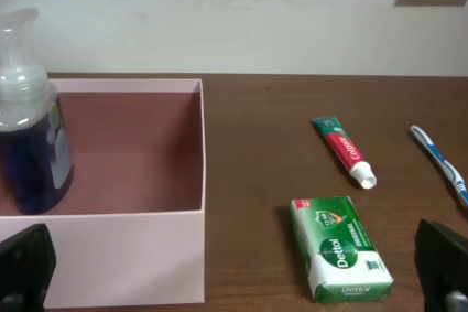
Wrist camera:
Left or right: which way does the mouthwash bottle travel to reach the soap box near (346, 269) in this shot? Right.
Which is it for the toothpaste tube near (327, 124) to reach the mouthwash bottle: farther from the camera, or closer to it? Closer.
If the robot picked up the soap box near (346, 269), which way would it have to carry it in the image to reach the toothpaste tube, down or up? Up.
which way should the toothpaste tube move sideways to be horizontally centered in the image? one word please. Left.
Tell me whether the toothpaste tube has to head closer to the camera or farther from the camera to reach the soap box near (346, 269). Closer.
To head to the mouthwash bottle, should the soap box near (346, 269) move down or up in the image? Up.
